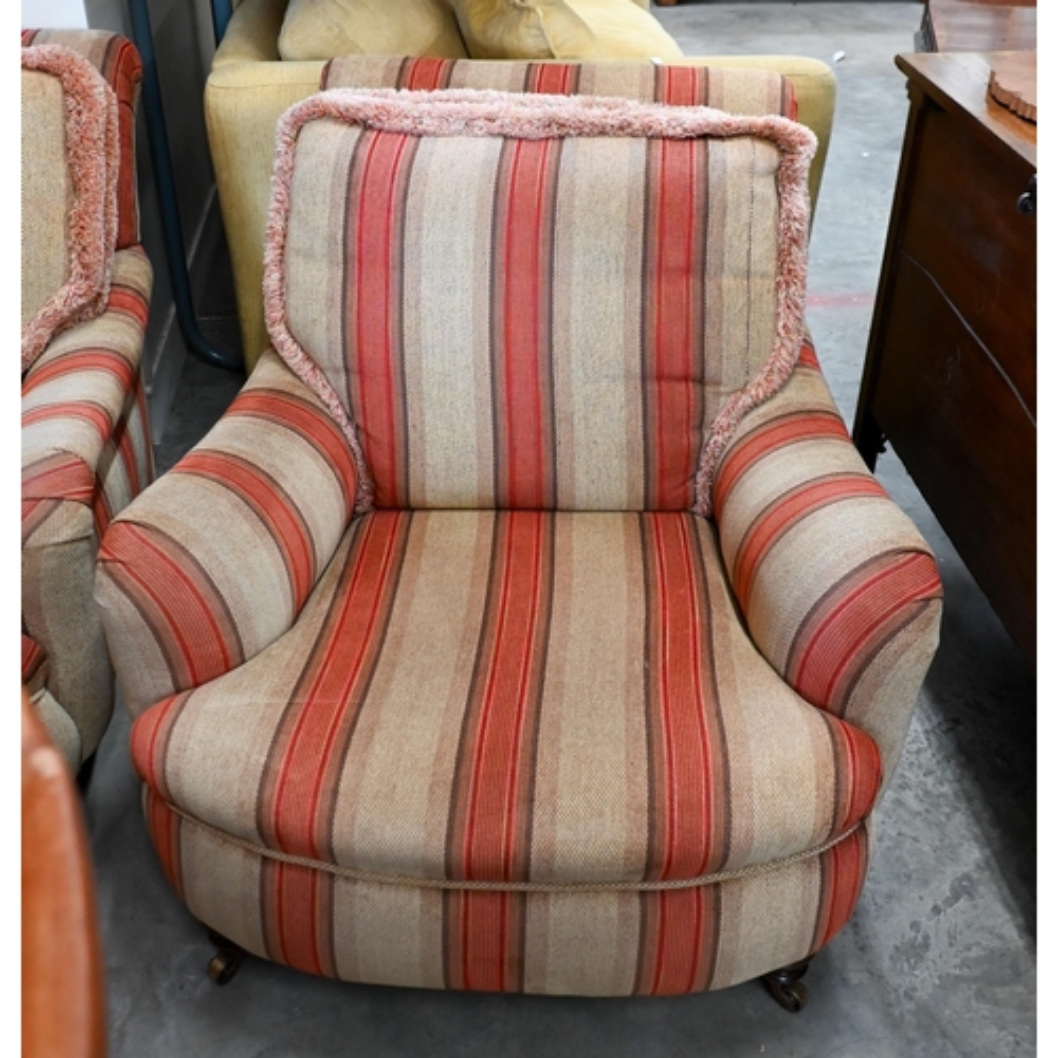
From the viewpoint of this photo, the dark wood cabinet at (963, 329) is 194.3 centimetres away.
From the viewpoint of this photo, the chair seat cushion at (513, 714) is 156.9 centimetres away.
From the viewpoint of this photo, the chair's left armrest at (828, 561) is 156.6 centimetres away.
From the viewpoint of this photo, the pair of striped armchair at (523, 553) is 177.2 centimetres away.
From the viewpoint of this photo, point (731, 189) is 177.0 centimetres away.
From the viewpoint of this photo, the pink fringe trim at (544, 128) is 179.2 centimetres away.
